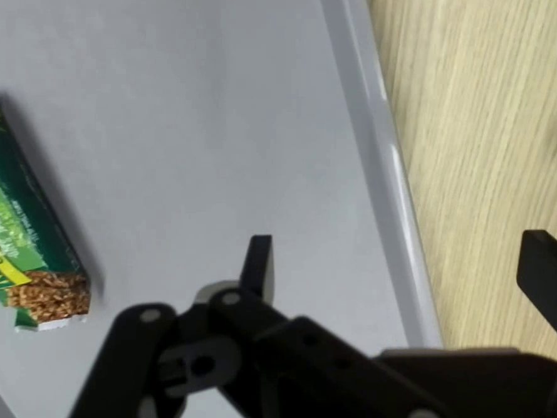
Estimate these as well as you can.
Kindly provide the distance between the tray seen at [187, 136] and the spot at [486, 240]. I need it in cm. Around 18.1 centimetres, point to point.
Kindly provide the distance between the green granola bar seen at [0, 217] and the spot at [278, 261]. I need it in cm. Around 14.4 centimetres, point to point.
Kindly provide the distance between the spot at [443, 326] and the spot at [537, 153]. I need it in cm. Around 12.1 centimetres, point to point.
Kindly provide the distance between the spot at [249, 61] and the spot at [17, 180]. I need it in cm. Around 13.1 centimetres, point to point.
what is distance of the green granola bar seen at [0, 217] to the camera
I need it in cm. The green granola bar seen at [0, 217] sits about 23.7 centimetres away.
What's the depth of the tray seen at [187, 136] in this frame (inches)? Close to 9.6 inches.
